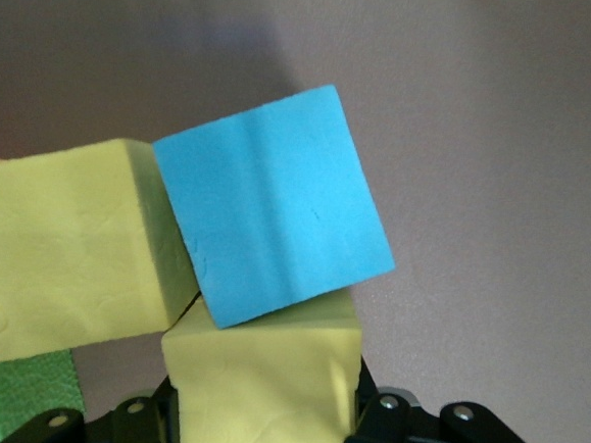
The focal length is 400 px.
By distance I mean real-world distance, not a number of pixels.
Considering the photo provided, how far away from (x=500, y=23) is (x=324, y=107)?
116mm

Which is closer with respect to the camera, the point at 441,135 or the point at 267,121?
the point at 267,121

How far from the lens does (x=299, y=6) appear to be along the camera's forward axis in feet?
0.574

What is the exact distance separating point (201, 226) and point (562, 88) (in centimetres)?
17.7

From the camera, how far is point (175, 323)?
130 mm

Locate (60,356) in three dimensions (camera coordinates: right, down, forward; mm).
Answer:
(-104, 60, 175)

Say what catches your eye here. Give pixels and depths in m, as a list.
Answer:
- light blue block (273, 208): 0.123 m
- green block (21, 400): 0.143 m
- yellow block (260, 381): 0.121 m

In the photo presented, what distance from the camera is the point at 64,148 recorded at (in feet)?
0.591

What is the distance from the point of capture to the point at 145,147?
5.37 inches

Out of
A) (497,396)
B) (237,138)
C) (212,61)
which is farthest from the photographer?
(497,396)

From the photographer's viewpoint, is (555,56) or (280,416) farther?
(555,56)

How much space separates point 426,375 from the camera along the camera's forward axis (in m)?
0.196

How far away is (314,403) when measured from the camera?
12.2cm

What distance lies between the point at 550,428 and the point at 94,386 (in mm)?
231

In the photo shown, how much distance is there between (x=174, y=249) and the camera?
14.1cm

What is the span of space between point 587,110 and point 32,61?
0.841 feet

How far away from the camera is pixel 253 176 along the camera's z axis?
0.122 metres

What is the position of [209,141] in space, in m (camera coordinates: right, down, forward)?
(-0.026, -0.025, 0.121)
